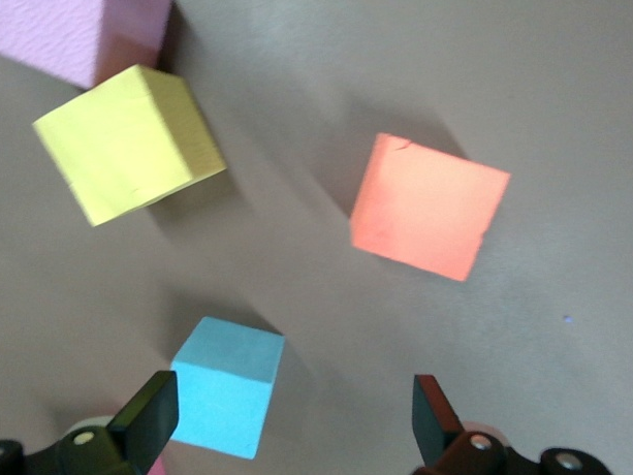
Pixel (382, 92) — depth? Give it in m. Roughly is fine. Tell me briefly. Along the camera's viewing axis, pixel (382, 92) is 0.24 m out.
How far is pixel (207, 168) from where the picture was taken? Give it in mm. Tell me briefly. The camera sees pixel (207, 168) at a depth of 231 mm.
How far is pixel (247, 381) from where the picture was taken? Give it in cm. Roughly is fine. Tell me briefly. The camera is separated from pixel (247, 381) by 24 cm.
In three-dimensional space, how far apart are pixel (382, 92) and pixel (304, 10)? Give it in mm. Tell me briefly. The segment joining pixel (382, 92) and pixel (304, 10) has a length of 65 mm.
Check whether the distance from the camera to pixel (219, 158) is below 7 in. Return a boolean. false
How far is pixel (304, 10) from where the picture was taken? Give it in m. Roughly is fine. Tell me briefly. Looking through the camera, pixel (304, 10) is about 0.23 m away.
